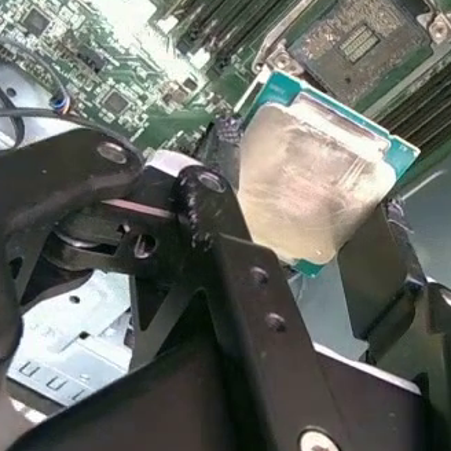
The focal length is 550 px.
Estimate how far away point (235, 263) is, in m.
0.09
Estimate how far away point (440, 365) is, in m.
0.09
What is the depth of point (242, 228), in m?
0.10
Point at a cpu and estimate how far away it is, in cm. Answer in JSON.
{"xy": [308, 162], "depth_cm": 14.2}
